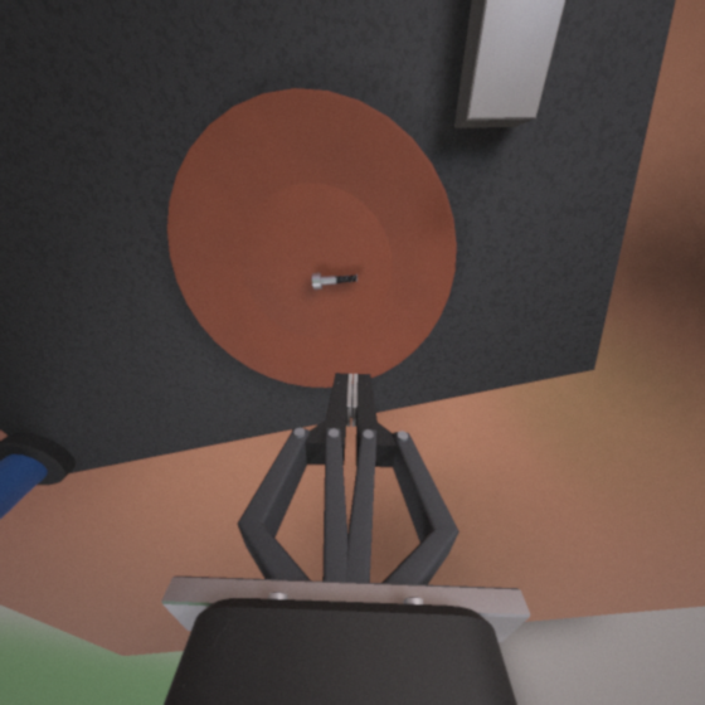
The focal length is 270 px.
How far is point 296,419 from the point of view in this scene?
35.6 cm

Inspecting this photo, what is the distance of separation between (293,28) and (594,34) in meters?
0.198

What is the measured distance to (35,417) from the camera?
35.5cm

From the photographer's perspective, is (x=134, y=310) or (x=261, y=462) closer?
(x=134, y=310)

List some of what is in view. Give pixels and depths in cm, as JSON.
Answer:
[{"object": "plate", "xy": [302, 219], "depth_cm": 23.2}, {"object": "bolt", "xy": [330, 280], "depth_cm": 24.7}]

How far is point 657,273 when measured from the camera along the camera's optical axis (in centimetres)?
109.2

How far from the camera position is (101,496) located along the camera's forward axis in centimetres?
187.4

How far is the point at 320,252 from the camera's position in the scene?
0.246 meters

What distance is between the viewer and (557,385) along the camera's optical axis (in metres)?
1.379

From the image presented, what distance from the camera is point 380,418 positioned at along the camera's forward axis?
1.497 metres

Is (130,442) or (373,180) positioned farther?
(130,442)

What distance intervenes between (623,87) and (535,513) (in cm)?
249.3

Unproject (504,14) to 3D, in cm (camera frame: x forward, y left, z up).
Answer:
(15.6, -8.7, 19.4)

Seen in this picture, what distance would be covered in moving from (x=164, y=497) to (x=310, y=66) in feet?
7.977

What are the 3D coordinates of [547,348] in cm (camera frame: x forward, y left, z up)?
(30.0, -21.4, 0.5)

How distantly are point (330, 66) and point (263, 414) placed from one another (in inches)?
13.28

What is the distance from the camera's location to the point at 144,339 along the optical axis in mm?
296
